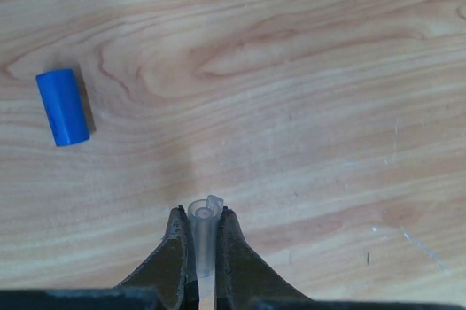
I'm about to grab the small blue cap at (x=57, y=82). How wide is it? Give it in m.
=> 0.015 m
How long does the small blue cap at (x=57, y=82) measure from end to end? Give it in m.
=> 0.030 m
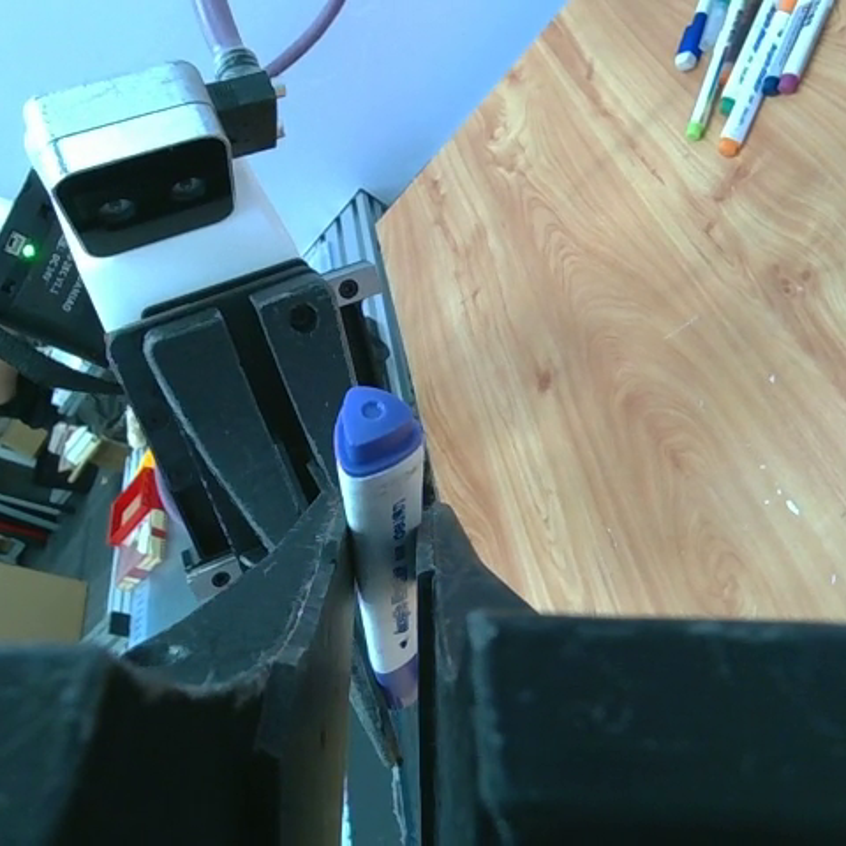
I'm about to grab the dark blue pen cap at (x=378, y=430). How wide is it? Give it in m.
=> 0.012 m
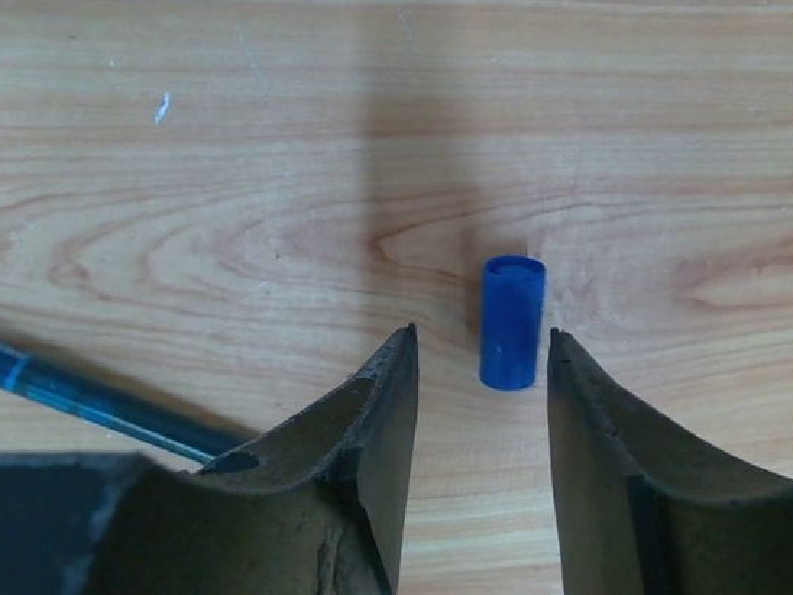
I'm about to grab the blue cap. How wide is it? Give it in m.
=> 0.015 m
